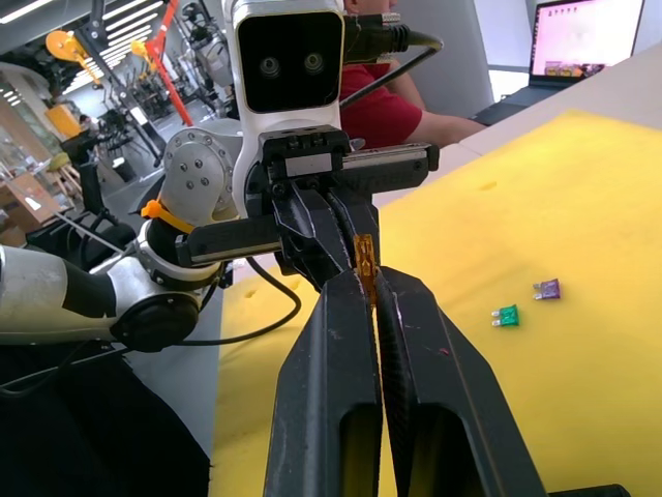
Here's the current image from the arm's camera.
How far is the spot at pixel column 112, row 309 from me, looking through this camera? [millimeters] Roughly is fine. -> Roughly 306 mm.
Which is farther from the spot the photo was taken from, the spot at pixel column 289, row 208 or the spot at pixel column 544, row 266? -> That would be the spot at pixel column 544, row 266.
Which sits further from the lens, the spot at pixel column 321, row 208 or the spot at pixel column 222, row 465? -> The spot at pixel column 222, row 465 is further.
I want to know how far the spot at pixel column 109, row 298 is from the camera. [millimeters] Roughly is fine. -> Its depth is about 308 mm.
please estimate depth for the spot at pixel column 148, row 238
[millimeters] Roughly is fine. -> Maybe 293 mm.
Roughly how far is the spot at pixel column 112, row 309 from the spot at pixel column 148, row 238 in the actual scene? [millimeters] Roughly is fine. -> Roughly 63 mm.
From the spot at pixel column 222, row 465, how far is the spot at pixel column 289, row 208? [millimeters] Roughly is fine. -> The distance is about 240 mm.
